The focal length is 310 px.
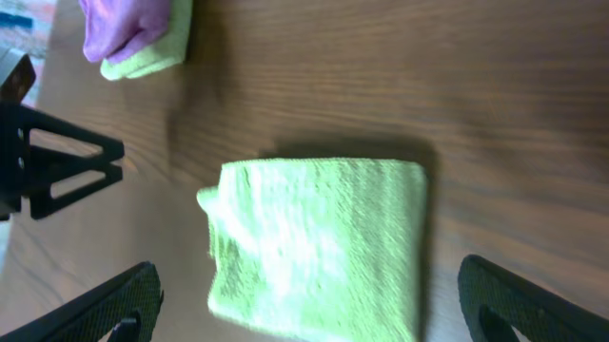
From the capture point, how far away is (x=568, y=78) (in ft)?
0.510

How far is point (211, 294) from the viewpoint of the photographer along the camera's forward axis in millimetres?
229

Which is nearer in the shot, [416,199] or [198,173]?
[416,199]

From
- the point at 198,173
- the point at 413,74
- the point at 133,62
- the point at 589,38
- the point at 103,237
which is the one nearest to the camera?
the point at 589,38

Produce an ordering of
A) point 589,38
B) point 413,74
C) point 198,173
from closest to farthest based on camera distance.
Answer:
1. point 589,38
2. point 413,74
3. point 198,173

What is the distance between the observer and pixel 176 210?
336 mm

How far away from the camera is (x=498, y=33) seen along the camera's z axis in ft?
0.577

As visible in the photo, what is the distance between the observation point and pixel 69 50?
0.611 meters

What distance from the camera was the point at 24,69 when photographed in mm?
255

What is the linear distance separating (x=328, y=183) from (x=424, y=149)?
0.216 feet

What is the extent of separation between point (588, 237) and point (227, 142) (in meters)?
0.266

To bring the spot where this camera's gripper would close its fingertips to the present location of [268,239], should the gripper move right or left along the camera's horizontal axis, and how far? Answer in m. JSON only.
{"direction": "left", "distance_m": 0.022}

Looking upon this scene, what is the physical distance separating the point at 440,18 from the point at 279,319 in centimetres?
22.3

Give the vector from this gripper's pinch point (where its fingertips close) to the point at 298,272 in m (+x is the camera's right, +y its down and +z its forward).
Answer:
(-0.002, 0.031, 0.103)

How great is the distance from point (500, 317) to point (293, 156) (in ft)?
0.626

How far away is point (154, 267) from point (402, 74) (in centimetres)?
18.5

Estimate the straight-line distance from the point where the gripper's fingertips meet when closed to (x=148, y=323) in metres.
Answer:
0.046

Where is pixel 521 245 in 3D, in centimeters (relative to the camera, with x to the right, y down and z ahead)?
(11.4, 3.9, 15.9)

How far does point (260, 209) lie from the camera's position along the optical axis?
210 millimetres

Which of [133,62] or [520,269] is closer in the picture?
[520,269]

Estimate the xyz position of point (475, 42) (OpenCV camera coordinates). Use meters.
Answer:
(0.103, -0.076, 0.183)

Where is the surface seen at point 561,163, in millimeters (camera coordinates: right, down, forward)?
(130, -3, 153)

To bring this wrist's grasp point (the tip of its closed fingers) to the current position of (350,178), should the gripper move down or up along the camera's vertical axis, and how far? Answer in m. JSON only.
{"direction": "up", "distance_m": 0.030}

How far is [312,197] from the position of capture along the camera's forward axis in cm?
18.6

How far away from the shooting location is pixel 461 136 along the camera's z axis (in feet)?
0.594

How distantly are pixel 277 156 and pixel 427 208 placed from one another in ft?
0.418

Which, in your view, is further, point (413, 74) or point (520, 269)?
point (413, 74)
